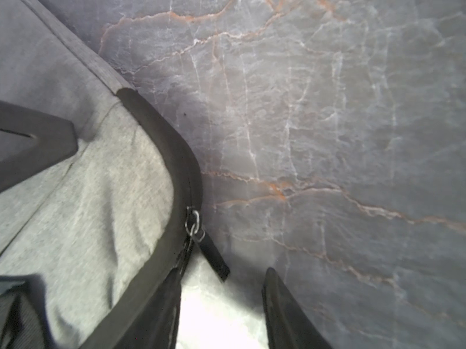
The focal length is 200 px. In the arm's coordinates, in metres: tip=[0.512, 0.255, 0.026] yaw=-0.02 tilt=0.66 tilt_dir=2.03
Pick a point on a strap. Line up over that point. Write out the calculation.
Strap: at (6, 325)
Where the gripper would land: (224, 276)
Error right in the image ≈ -0.114 m
Error up in the image ≈ -0.027 m
Image right, in the arm's axes = (cos(yaw), sin(yaw)) = (cos(-0.02), sin(-0.02)) = (1.000, -0.020)
Image up, in the arm's axes = (-sin(yaw), cos(yaw)) = (0.020, 1.000)
Move = error right * image right + error up * image up = -0.114 * (1.000, -0.020) + (-0.027) * (0.020, 1.000) = (-0.115, -0.025) m
Goal = tip + move = (0.512, 0.255) + (-0.115, -0.025) = (0.397, 0.230) m
Length of the move = sqrt((-0.115)^2 + (-0.025)^2) = 0.118 m
Already lined up (within 0.02 m)? 0.118 >= 0.02, so no
